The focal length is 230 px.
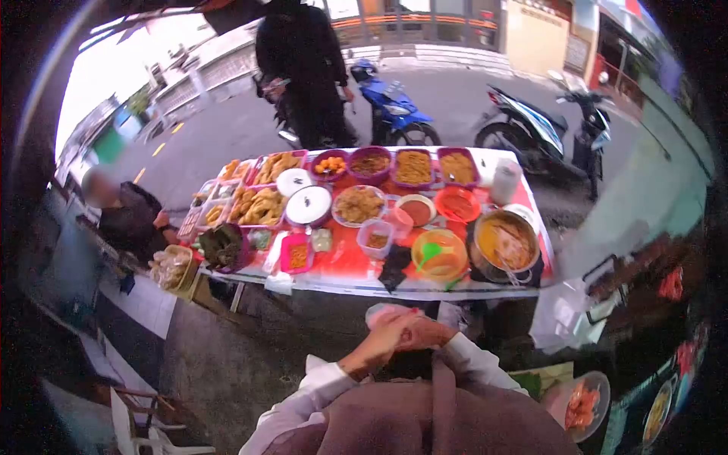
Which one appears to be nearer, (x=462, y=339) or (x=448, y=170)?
(x=462, y=339)

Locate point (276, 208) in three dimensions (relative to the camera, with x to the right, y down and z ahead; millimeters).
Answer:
(-434, -124, 1044)

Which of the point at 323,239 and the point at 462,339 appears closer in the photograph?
the point at 462,339

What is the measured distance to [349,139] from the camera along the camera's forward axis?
1.70m

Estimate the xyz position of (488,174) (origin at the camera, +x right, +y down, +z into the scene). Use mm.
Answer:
(589, -293, 998)

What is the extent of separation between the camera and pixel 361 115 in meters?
1.55

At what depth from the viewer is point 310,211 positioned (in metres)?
0.96

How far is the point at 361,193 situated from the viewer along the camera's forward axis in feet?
2.99

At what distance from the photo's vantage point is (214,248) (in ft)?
2.78

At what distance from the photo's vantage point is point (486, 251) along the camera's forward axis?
2.378ft

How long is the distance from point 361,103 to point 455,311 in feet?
4.95

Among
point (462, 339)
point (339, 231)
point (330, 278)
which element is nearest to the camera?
point (462, 339)

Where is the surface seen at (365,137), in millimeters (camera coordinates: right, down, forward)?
(-13, -767, 1728)

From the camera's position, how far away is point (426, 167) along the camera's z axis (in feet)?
3.52

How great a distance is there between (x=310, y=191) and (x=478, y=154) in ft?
2.81

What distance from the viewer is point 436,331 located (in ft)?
1.56

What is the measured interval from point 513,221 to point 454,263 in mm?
275

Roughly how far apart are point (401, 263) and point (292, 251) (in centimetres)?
44.2

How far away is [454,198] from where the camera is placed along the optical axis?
3.080 feet

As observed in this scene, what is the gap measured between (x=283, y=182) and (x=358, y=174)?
14.53 inches

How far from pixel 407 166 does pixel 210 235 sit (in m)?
0.97

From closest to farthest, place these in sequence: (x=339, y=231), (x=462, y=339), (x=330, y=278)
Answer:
(x=462, y=339), (x=330, y=278), (x=339, y=231)

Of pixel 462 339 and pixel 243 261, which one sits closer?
pixel 462 339
